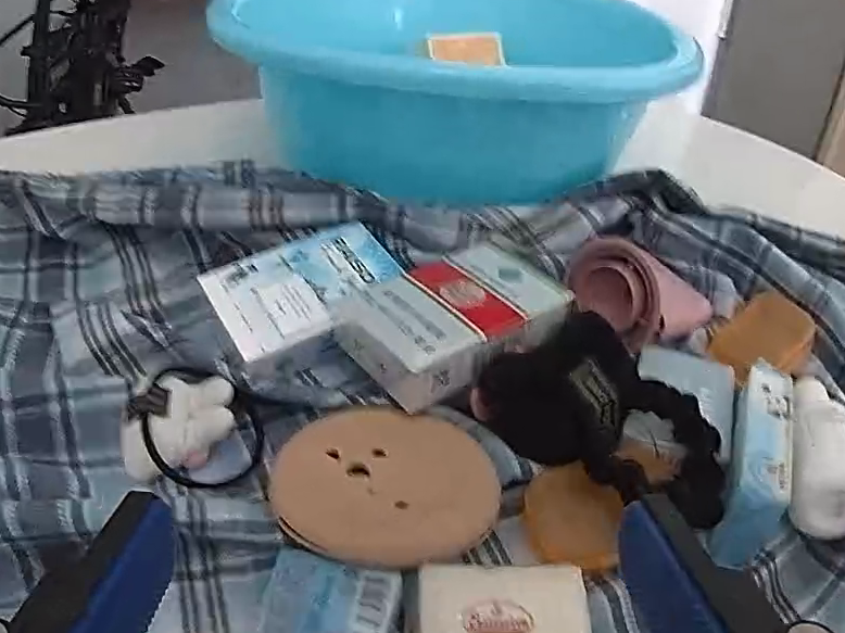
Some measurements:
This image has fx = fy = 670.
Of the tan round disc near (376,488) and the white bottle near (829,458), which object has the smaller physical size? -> The white bottle
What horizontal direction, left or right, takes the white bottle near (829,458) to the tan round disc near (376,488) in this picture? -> Left
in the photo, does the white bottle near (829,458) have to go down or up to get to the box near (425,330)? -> Up
